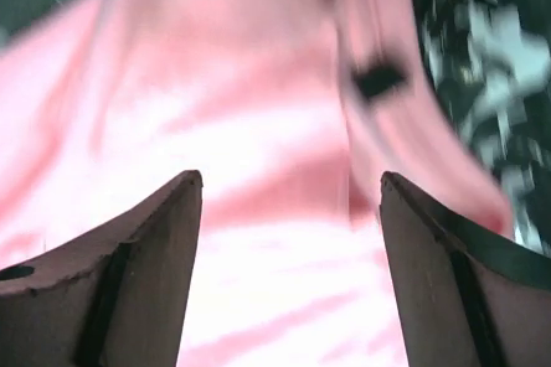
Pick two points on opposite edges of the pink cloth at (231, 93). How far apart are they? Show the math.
Physical size ≈ 20.5 cm
Edge pixels: (52, 16), (509, 214)
Size in pixels = √((509 − 52)² + (214 − 16)²) = 498 px
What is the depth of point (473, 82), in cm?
17.9
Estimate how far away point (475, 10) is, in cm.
16.2
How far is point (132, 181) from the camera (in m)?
0.216
